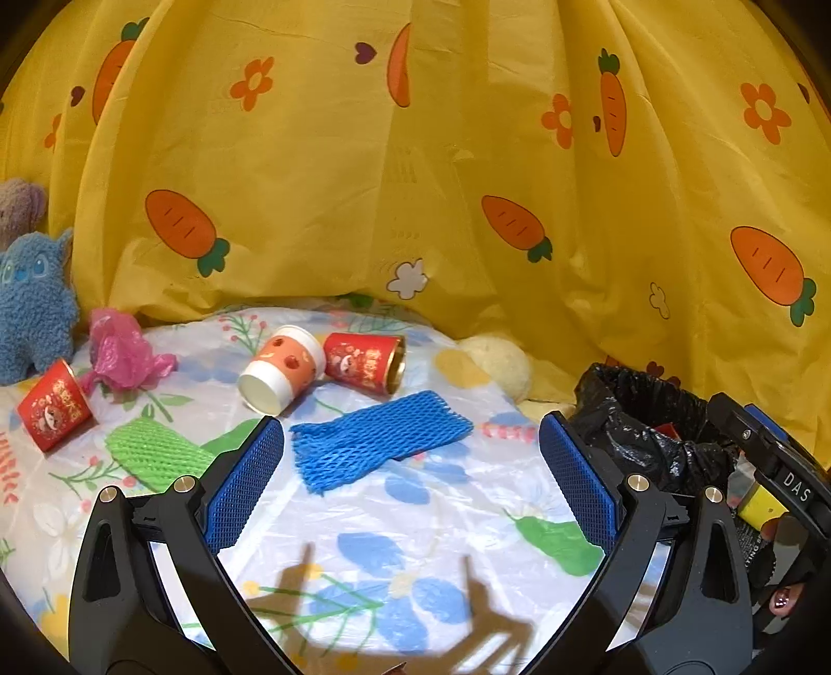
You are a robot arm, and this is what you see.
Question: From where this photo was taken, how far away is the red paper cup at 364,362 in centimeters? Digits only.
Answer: 32.8

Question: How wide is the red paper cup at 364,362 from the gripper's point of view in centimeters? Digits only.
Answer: 6.1

